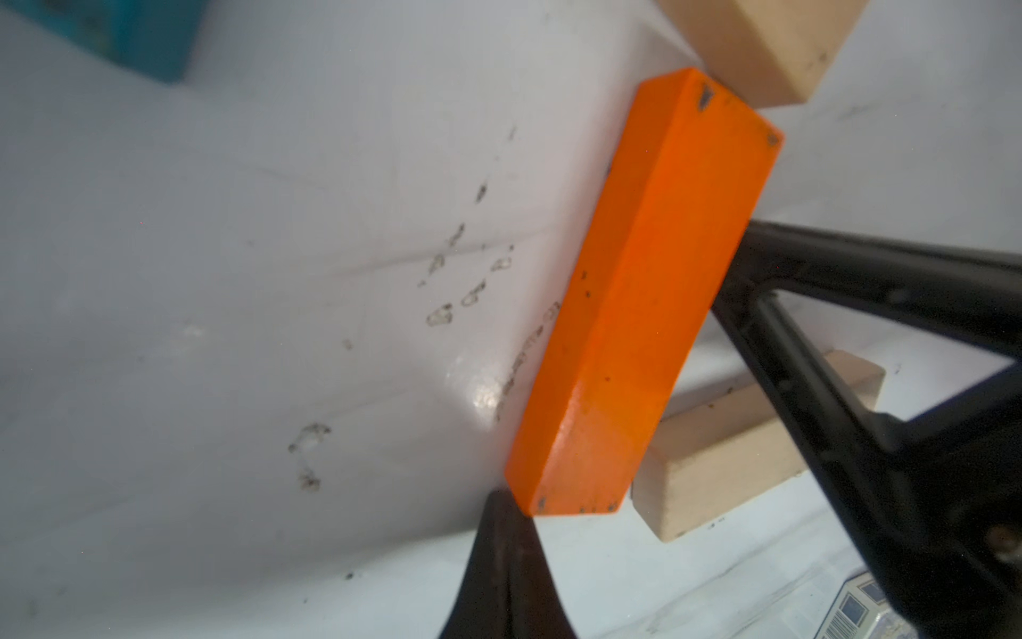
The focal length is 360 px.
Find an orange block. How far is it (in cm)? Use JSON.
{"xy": [697, 211], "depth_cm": 7.0}
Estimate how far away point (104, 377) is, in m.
0.057
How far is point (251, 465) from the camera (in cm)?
7.0
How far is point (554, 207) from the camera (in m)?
0.073
